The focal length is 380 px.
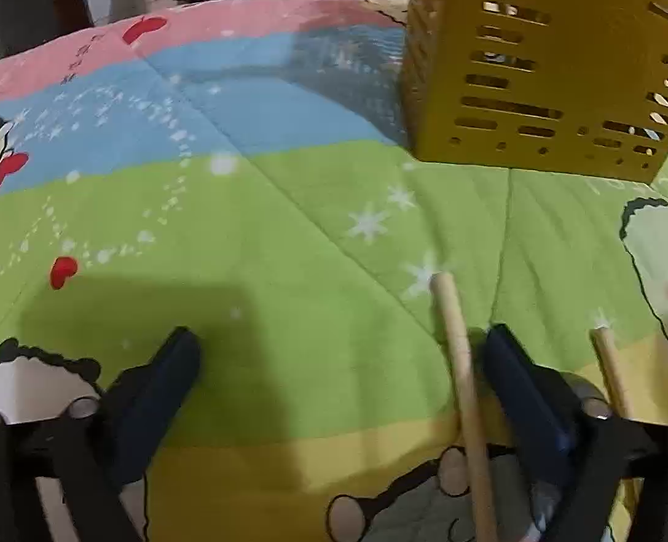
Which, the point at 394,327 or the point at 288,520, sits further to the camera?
the point at 394,327

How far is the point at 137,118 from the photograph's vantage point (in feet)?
0.56

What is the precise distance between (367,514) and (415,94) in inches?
6.35

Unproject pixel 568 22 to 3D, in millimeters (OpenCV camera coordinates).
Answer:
(88, -89, 98)

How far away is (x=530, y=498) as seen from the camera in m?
0.09

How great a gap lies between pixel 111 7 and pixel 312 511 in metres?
1.53

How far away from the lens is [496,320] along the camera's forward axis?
119 mm

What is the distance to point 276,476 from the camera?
3.76 inches

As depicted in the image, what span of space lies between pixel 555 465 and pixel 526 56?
0.14 metres

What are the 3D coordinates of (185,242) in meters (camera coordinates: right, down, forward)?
(-0.055, -0.010, 0.133)

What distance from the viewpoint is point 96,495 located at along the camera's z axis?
49mm

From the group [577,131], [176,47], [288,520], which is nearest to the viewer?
[288,520]

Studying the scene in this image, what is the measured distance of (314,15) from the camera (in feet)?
0.75

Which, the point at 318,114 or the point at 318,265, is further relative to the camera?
the point at 318,114

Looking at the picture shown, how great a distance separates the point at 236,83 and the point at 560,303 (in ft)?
0.61

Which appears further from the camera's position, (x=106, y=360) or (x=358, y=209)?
(x=358, y=209)

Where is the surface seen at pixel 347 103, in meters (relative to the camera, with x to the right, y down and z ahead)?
(0.007, -0.082, 0.174)

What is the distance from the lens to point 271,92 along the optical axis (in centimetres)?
17.8

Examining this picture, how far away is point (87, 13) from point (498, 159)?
1495 mm

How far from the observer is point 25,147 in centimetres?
16.2

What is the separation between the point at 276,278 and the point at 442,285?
2.20 inches

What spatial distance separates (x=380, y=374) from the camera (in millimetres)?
111

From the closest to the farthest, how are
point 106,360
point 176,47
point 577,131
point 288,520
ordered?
point 288,520 → point 106,360 → point 577,131 → point 176,47
